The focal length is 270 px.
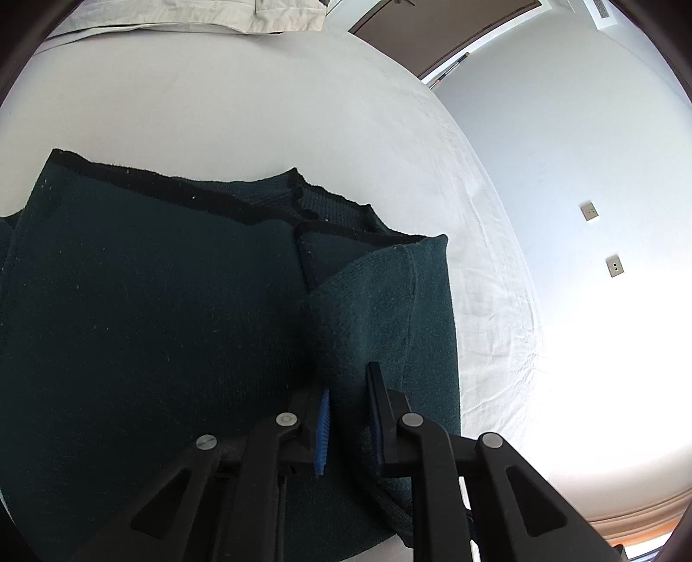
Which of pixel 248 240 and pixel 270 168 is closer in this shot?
pixel 248 240

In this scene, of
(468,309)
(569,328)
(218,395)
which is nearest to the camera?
(218,395)

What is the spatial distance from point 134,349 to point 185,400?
3.4 cm

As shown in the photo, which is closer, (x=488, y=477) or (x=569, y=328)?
(x=488, y=477)

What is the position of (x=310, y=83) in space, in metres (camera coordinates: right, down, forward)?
(-0.051, -0.319, 0.299)

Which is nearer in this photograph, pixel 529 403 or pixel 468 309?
pixel 468 309

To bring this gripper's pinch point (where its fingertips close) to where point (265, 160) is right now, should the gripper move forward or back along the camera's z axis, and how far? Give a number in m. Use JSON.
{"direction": "forward", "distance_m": 0.073}

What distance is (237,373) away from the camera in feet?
0.382

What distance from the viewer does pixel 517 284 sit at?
51.2cm

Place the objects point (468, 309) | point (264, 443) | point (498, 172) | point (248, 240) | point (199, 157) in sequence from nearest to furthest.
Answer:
point (264, 443), point (248, 240), point (199, 157), point (468, 309), point (498, 172)

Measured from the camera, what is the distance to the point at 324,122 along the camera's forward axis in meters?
0.279

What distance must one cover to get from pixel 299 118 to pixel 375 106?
0.231 meters

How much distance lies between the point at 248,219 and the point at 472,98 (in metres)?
2.485

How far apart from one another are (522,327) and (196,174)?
1.890ft

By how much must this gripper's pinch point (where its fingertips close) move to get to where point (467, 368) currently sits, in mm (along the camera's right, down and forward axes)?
(145, 51, 153)

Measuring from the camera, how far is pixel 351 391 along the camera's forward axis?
4.21 inches

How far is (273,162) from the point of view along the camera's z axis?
209mm

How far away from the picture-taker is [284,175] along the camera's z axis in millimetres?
197

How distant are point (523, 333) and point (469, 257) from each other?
0.729 feet

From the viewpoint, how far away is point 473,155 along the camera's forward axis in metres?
0.745

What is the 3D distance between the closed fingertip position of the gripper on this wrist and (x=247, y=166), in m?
0.174

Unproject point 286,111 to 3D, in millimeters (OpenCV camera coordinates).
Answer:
(-67, -211, 244)

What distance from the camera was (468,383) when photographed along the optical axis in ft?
0.909

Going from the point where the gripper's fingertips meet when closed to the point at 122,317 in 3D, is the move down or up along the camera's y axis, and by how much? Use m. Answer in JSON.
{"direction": "up", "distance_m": 0.025}

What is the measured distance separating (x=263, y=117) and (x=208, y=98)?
65 millimetres

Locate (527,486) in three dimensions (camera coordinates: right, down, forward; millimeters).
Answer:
(50, 52, 45)

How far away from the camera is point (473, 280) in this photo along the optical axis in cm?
36.6
